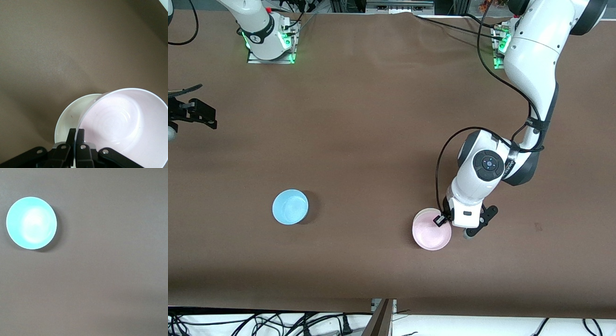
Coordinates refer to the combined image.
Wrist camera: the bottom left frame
Question: Ignore everything else; how wide is the blue bowl located at column 31, row 223? Report lengths in cm. Roughly is fine. Use a full sentence.
Answer: The width of the blue bowl located at column 31, row 223 is 12 cm.

Question: what is distance of the blue bowl located at column 31, row 223 to the camera
Report lengths in cm. Roughly is fine. Use a full sentence.
Answer: The camera is separated from the blue bowl located at column 31, row 223 by 52 cm.

